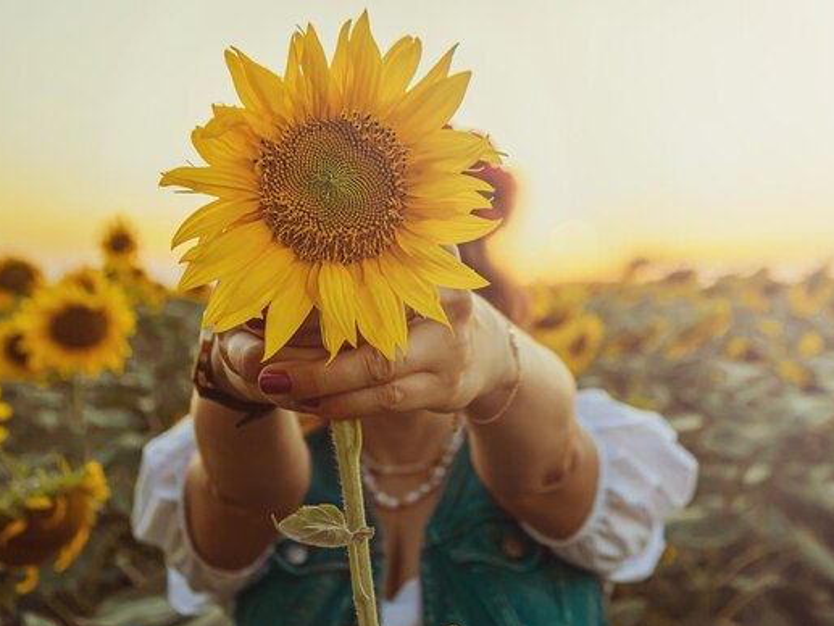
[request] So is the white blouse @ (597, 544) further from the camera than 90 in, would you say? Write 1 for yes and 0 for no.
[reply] 0
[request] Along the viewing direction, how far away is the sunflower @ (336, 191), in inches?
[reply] It's roughly 38.8 in from the lens.
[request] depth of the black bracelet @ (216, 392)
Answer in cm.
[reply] Close to 116.4 cm.
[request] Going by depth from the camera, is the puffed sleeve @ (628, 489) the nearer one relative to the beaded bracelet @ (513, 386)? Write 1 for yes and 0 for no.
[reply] 0
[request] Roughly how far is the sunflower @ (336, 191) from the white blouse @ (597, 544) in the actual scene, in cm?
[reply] Straight line: 64.6 cm.
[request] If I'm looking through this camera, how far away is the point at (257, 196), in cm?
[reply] About 98.7 cm from the camera.
